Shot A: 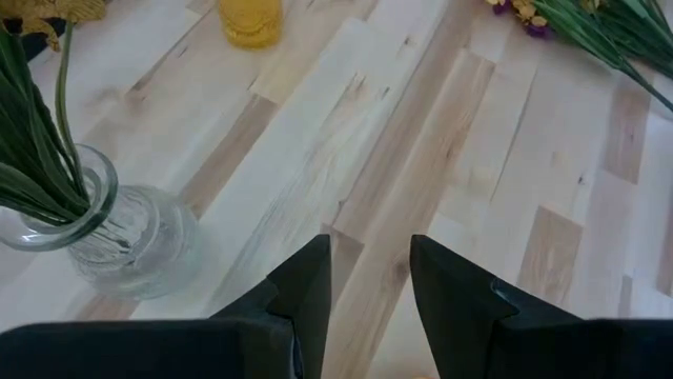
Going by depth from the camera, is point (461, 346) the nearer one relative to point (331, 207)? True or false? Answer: True.
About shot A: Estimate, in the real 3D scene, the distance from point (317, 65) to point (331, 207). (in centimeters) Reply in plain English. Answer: The distance of point (317, 65) from point (331, 207) is about 15.9 cm.
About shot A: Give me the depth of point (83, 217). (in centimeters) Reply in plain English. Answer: Point (83, 217) has a depth from the camera of 14.5 cm.
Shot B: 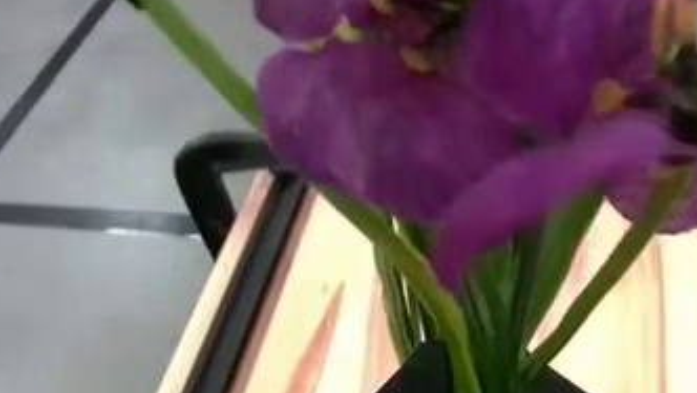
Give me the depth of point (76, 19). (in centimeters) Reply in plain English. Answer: In camera coordinates, point (76, 19) has a depth of 256.6 cm.
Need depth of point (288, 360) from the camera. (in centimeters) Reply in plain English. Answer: From where the picture was taken, point (288, 360) is about 41.0 cm away.
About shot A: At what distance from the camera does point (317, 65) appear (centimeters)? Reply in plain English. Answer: The camera's distance to point (317, 65) comes out to 35.9 cm.
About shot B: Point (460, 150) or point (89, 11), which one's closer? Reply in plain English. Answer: From the camera's viewpoint, the closer of point (89, 11) and point (460, 150) is point (460, 150).
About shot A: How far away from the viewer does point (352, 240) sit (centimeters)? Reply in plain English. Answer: The camera sees point (352, 240) at a depth of 29.3 cm.
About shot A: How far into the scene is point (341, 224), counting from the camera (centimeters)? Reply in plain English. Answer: The estimated depth of point (341, 224) from the camera is 29.7 cm.
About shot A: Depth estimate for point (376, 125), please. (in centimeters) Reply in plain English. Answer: Looking through the camera, point (376, 125) is about 33.9 cm away.
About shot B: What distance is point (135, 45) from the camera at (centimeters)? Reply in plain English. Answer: The camera is separated from point (135, 45) by 237.9 cm.
